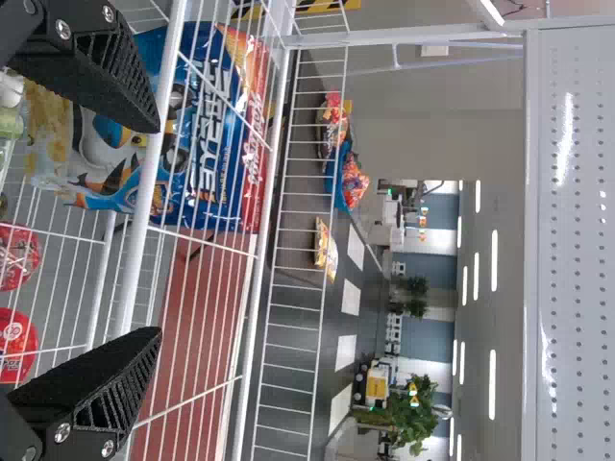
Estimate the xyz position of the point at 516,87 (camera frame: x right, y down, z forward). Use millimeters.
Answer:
(856, -589, 1571)

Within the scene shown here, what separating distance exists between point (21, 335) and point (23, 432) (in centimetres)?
51.3

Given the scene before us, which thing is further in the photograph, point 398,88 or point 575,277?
point 398,88

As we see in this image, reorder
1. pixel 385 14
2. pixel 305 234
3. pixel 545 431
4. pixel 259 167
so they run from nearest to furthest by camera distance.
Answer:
pixel 545 431, pixel 259 167, pixel 305 234, pixel 385 14

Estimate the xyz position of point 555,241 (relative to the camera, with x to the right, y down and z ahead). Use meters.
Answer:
(0.279, 0.015, 0.430)

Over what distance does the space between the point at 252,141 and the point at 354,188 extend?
1143 millimetres

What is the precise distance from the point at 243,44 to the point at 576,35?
0.43 metres

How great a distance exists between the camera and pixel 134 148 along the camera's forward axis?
45.3 cm

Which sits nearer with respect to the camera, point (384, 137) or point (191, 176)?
point (191, 176)

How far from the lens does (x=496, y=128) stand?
5.554 feet

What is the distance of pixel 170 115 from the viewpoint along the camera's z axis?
45.6 centimetres

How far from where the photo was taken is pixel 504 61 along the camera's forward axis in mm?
1593

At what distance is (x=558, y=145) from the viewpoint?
1.478 feet

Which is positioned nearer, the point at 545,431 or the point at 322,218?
the point at 545,431

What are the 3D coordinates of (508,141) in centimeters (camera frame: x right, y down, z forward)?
(93.0, -41.0, 177.6)

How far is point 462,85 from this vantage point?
163.0 cm

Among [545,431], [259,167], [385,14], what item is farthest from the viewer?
[385,14]

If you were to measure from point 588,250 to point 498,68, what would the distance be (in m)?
1.46

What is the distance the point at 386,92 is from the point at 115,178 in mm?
1502

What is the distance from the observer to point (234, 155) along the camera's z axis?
49.7 cm

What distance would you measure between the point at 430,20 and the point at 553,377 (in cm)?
181.3

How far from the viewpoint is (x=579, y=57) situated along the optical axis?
470 millimetres

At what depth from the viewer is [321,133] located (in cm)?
142.1
